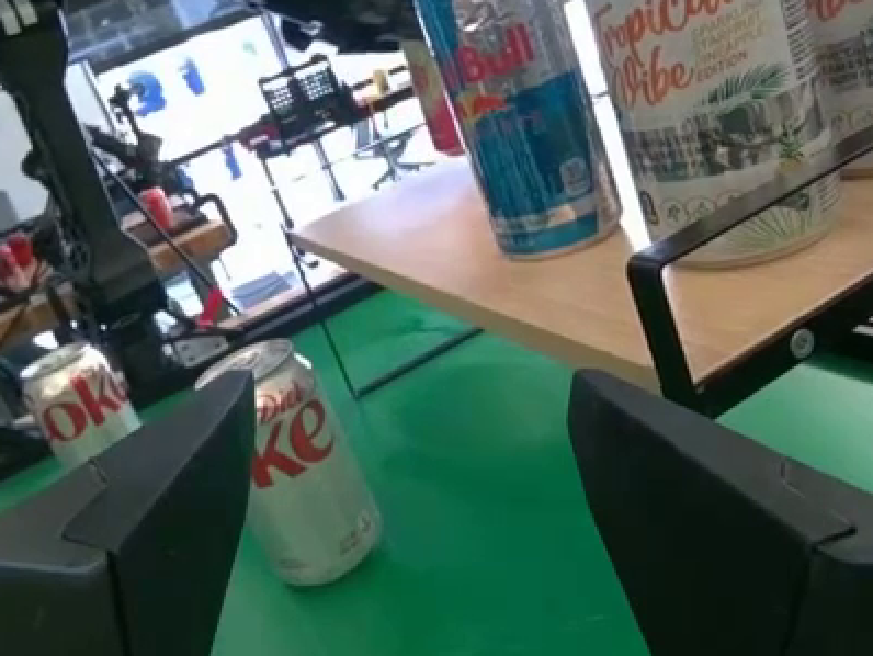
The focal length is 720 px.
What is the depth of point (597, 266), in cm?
25.6
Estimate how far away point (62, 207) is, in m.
0.659
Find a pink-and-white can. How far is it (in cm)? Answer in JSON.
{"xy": [75, 396], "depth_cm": 56.5}
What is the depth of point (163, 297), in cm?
74.3
